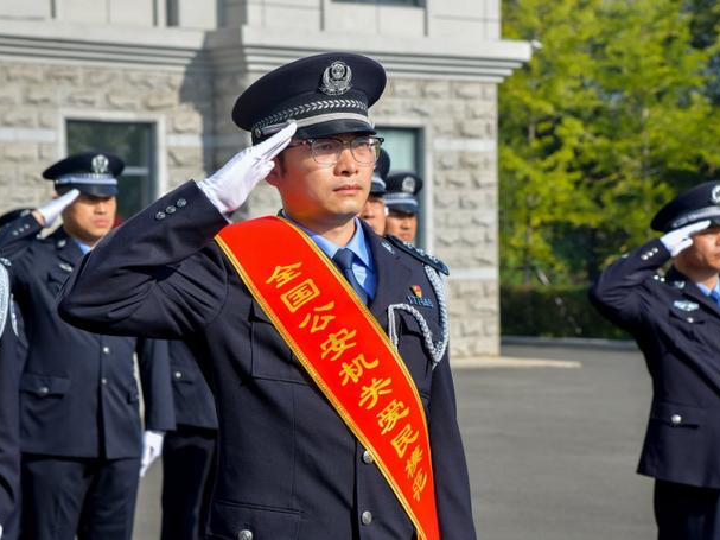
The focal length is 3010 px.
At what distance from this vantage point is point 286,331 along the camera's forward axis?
7310 mm

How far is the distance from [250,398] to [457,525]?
2.23 ft

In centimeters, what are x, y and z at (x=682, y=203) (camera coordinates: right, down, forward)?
(149, -31, 1389)

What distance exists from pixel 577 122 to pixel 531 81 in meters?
1.64

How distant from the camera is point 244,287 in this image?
24.0 feet

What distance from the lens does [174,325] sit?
708 cm

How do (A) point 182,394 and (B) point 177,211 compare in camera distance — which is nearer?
(B) point 177,211

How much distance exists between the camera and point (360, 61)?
24.8 ft

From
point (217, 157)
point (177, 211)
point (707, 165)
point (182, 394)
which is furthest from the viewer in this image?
point (707, 165)

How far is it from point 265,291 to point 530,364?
33.6m

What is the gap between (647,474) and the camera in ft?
43.3

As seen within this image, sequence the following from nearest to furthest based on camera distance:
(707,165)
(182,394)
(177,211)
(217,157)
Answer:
(177,211)
(182,394)
(217,157)
(707,165)

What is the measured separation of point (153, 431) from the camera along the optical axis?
14.9m

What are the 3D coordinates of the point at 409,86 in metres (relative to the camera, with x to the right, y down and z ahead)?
(0.63, -2.33, 38.08)

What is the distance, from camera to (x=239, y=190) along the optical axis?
6.91 metres

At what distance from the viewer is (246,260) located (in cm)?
738

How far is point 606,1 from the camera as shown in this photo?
71.2m

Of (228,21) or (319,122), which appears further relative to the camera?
(228,21)

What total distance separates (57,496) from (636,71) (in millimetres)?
51392

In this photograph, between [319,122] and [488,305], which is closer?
[319,122]

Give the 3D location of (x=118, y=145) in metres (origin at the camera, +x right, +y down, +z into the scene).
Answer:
(-2.82, -1.45, 34.99)

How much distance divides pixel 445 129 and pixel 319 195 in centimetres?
3173

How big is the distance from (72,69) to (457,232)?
7448mm
